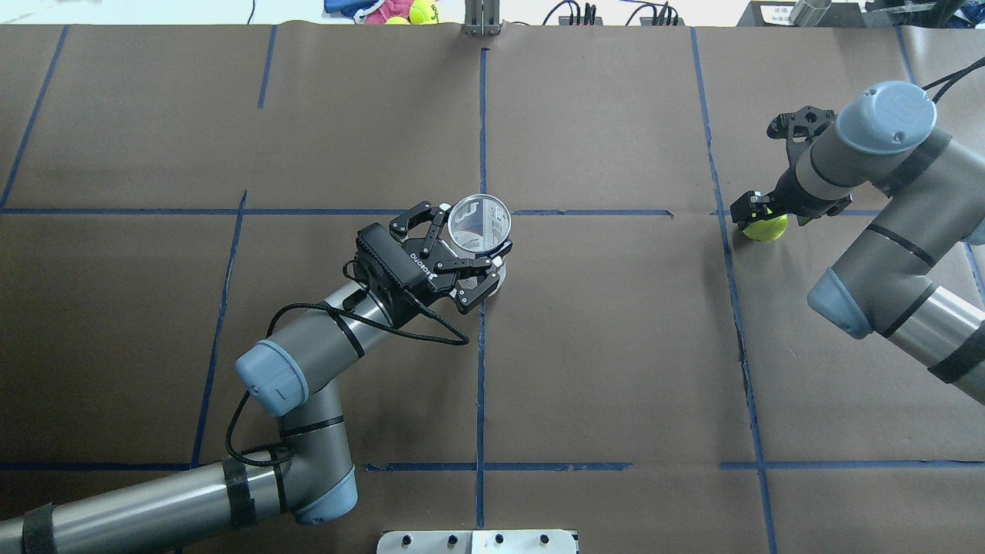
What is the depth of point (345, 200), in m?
0.90
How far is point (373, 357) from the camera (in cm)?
80.8
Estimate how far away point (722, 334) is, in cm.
82.5
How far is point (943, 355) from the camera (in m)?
0.54
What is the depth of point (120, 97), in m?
0.97
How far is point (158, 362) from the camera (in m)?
0.80
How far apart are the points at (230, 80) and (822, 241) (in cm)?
107.2
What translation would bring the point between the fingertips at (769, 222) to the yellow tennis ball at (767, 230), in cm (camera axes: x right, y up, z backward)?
-1.0, -1.3, 1.5
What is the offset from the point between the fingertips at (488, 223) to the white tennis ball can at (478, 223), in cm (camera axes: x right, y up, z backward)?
-1.5, 0.6, -6.5
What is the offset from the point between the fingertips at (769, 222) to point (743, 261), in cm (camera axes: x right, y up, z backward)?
-3.2, -6.0, -1.8
